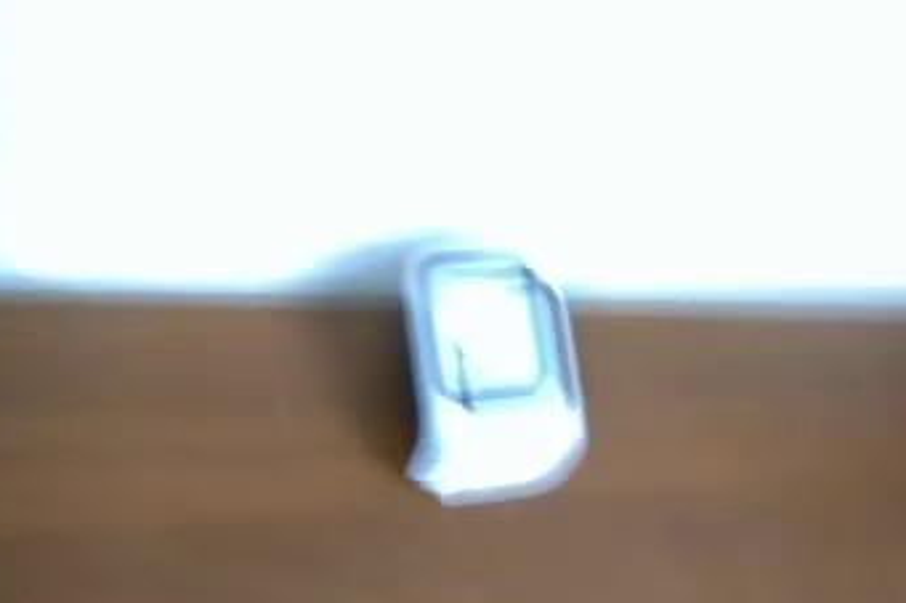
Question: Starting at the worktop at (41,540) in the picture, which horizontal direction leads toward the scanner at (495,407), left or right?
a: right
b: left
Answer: a

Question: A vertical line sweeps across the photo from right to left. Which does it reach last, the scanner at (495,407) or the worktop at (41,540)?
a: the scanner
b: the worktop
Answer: b

